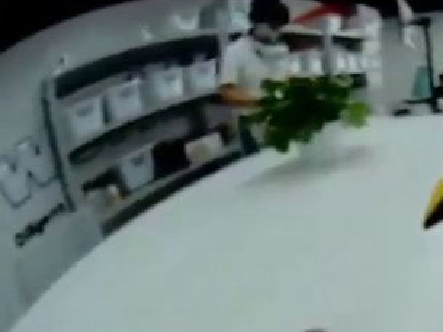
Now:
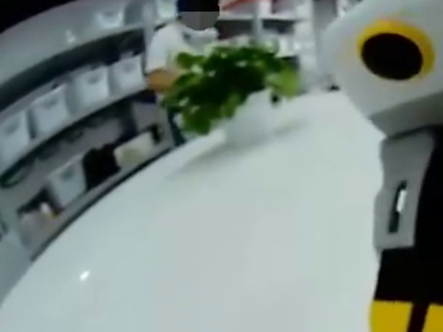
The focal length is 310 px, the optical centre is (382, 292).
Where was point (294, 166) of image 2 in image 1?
[361, 194]
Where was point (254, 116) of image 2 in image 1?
[329, 141]
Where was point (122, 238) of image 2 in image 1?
[212, 231]
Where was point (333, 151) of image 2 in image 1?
[393, 185]
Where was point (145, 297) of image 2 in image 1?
[243, 279]
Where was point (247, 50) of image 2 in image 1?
[324, 81]
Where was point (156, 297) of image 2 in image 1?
[253, 280]
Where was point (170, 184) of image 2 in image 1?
[251, 191]
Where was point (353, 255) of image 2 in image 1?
[399, 269]
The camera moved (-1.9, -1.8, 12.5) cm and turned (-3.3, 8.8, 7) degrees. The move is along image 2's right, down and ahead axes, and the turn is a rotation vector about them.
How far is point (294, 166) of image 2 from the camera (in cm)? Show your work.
Same point in image 1: (361, 194)
Lens distortion: too large to triangulate
Depth: about 45.5 cm
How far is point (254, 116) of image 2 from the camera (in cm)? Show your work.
Same point in image 1: (329, 141)
Lens distortion: too large to triangulate
Depth: about 61.9 cm
